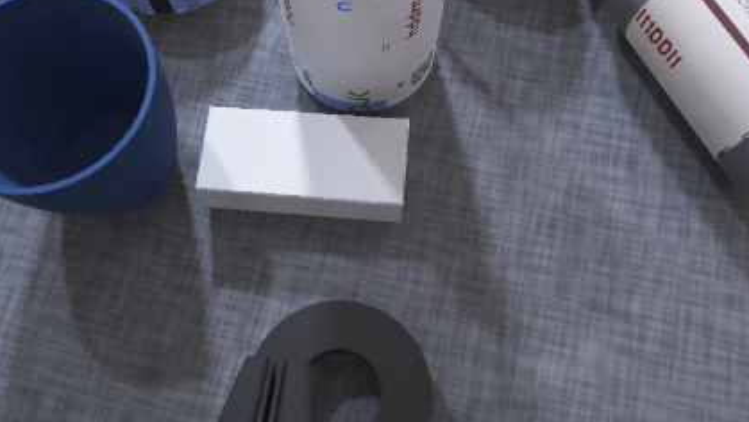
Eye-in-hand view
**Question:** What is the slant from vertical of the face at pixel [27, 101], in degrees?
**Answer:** 15

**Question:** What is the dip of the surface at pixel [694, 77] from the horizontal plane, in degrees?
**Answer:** 75

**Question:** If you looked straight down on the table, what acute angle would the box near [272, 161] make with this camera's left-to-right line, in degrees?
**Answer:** 5

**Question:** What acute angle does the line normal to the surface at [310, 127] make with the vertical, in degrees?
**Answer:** 0

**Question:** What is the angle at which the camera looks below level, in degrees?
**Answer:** 70

